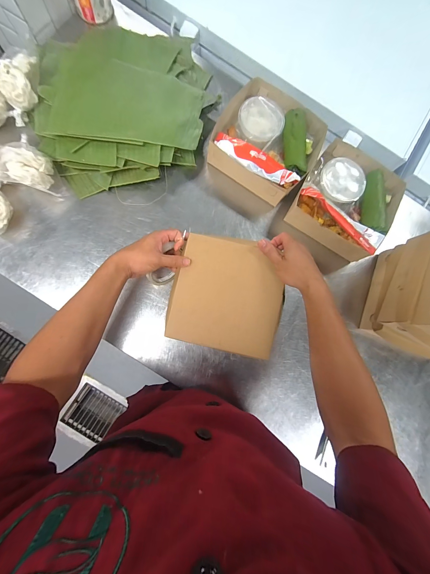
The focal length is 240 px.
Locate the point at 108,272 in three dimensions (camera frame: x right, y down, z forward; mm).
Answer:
(-174, -24, 398)

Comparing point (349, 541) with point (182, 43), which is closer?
point (349, 541)

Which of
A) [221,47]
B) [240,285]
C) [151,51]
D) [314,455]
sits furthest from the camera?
[221,47]

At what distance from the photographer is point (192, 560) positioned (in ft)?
0.492

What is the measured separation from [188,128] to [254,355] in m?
0.491

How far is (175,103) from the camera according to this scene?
1.706 feet

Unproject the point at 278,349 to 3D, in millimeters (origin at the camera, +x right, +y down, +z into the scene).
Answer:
(140, 136, 531)

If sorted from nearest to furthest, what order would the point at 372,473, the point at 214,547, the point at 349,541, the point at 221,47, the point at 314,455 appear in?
the point at 214,547 → the point at 349,541 → the point at 372,473 → the point at 314,455 → the point at 221,47

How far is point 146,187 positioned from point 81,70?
0.281 m

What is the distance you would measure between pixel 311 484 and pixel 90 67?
99.9 cm

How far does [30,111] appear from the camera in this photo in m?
0.528

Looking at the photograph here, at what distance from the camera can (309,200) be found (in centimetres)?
55.1

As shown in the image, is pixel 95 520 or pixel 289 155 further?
pixel 289 155

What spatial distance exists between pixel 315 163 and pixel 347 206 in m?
0.129

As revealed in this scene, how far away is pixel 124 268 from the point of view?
16.41 inches

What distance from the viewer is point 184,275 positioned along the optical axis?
1.474 ft

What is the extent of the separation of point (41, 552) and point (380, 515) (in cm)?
29.7

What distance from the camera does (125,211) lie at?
1.774 feet

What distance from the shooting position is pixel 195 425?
302mm

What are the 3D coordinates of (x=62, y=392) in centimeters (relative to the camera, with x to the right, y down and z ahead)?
(-22.2, 15.3, 35.4)

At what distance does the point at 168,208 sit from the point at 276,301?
314 millimetres

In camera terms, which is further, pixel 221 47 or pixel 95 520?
pixel 221 47

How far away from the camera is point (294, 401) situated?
521 mm
